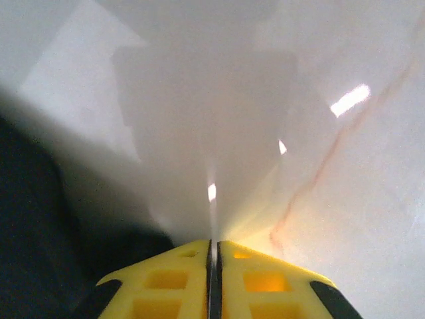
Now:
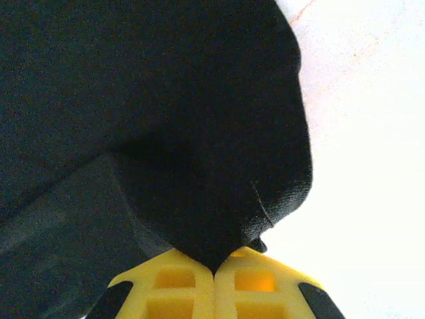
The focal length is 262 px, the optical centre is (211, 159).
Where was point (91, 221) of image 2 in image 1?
out of view
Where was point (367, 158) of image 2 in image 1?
out of view
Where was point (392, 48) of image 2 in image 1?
out of view
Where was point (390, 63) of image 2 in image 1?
out of view
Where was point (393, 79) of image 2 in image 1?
out of view
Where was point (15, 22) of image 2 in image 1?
out of view
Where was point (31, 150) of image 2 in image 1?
out of view
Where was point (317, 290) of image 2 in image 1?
on the gripper
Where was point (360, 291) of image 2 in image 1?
out of view
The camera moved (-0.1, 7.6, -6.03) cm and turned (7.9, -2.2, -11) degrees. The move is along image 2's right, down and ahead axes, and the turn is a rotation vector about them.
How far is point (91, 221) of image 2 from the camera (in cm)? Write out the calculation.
Same point in image 1: out of view, so can't triangulate
Estimated depth: about 20.4 cm
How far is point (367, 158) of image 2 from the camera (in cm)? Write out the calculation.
Same point in image 1: out of view, so can't triangulate
Estimated depth: about 15.4 cm
